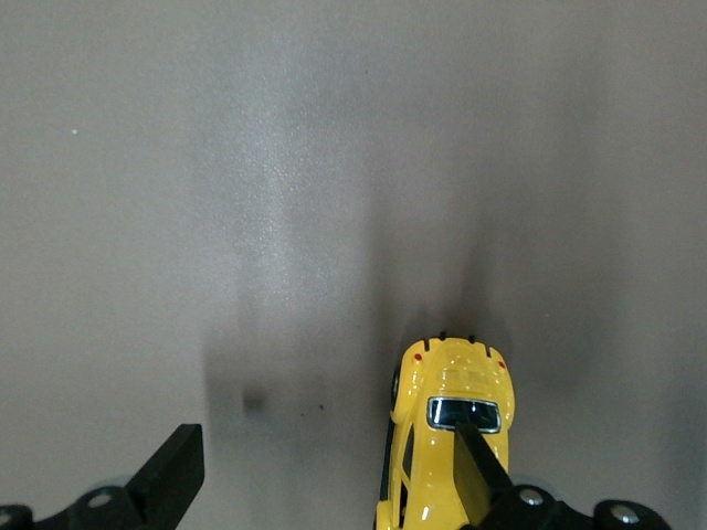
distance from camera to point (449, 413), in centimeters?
Somewhere near 14.7 cm.
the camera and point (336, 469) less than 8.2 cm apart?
no
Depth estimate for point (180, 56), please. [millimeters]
Point (180, 56) sits about 150 mm away.
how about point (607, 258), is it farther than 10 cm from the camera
yes
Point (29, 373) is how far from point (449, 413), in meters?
approx 0.163 m
